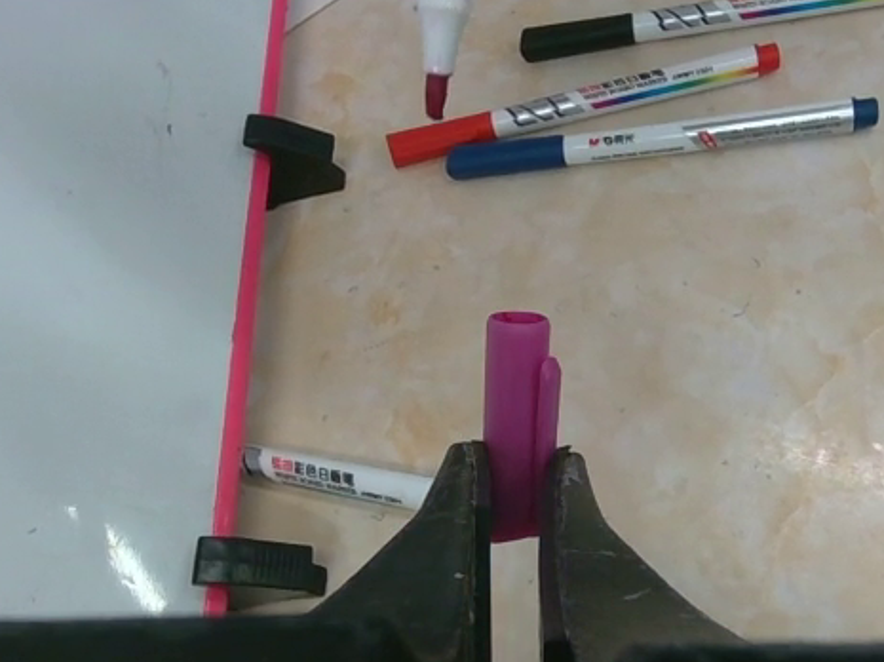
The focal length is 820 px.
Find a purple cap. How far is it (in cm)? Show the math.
Pixel: (523, 371)
Endpoints: (517, 538), (524, 313)
Size in the image = √((524 − 517)² + (538 − 313)²) = 225 px
Actual size ≈ 4.0 cm
Distance = focal length × actual size / size in the image = 820 × 4.0 / 225 = 14.6 cm
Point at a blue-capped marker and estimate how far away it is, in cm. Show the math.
Pixel: (518, 156)
Endpoints: (445, 165), (877, 113)
Size in the image = √((877 − 445)² + (165 − 113)²) = 435 px
Actual size ≈ 14.2 cm
Distance = focal length × actual size / size in the image = 820 × 14.2 / 435 = 26.8 cm
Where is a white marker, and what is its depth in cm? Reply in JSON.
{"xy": [803, 0], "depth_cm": 28.0}
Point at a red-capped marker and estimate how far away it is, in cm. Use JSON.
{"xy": [422, 143], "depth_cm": 29.6}
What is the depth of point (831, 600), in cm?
20.7
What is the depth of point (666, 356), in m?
0.247
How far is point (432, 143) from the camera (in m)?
0.295
